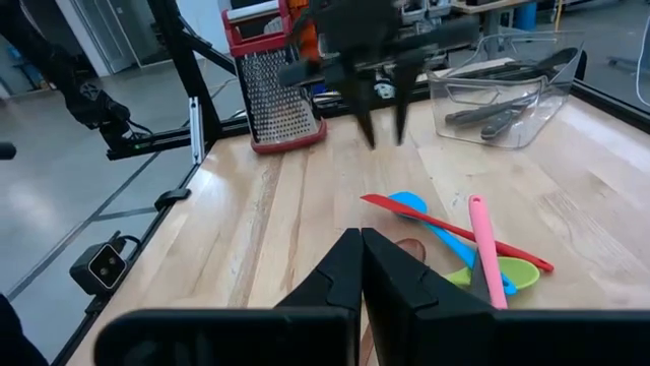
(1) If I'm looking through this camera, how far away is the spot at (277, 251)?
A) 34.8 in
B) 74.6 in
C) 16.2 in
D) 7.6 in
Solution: C
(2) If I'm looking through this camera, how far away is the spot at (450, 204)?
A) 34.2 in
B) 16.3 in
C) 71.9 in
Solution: B
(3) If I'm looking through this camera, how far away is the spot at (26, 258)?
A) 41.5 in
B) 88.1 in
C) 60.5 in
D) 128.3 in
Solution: B
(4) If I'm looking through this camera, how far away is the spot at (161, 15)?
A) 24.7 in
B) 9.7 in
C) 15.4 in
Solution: A
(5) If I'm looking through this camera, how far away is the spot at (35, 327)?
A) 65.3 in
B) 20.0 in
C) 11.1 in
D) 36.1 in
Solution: A
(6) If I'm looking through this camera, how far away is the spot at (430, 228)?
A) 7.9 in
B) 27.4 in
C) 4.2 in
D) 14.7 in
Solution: D
